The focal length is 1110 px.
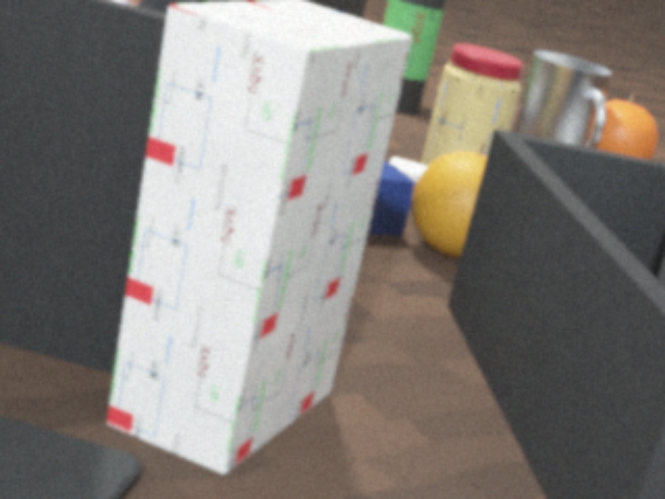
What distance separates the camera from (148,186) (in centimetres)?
46.2

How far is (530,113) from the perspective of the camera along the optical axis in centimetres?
111.9

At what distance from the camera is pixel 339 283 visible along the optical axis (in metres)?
0.530

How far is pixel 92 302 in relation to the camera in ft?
1.758

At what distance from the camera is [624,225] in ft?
2.287

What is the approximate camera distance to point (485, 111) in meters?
0.951

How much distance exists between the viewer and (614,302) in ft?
1.552

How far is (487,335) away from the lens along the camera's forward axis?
24.83 inches

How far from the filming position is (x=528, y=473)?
0.532 m
